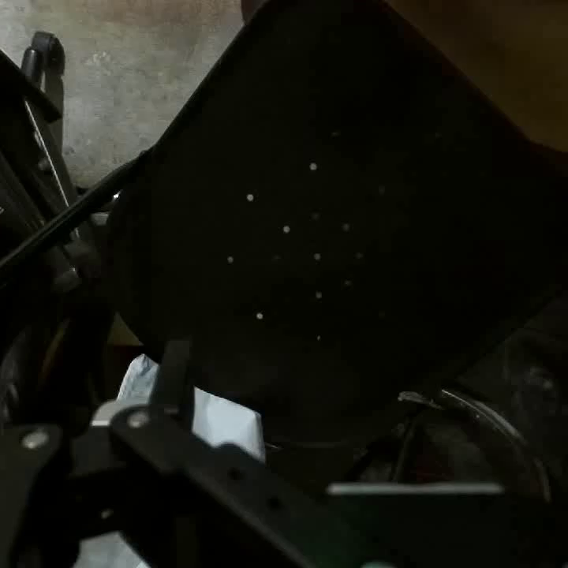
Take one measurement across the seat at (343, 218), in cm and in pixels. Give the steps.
Actual size ≈ 39.7 cm
Endpoints: (198, 369), (470, 88)
Apparent size = √((470 − 198)² + (369 − 88)²) = 391 px
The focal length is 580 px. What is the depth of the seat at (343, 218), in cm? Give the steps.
Distance from the camera = focal length × actual size / apparent size = 580 × 39.7 / 391 = 58.9 cm
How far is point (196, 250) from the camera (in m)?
0.616
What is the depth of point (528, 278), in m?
0.561
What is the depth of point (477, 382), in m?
1.193
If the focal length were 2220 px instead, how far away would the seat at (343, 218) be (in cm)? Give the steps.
Distance from the camera = focal length × actual size / apparent size = 2220 × 39.7 / 391 = 225.4 cm
